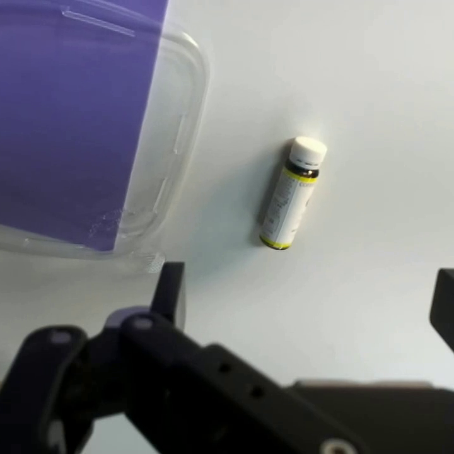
> How long is the small bottle seen at (291, 195)? Report lengths in centimetres. Tell me briefly.
Approximately 8.3 cm.
> What's the grasp width for the small bottle seen at (291, 195)? Report lengths in centimetres. Tell me briefly.
Looks like 2.5 cm.
> What distance separates the small bottle seen at (291, 195) from the camera? Report lengths in centimetres. Tell me briefly.
About 31.3 cm from the camera.
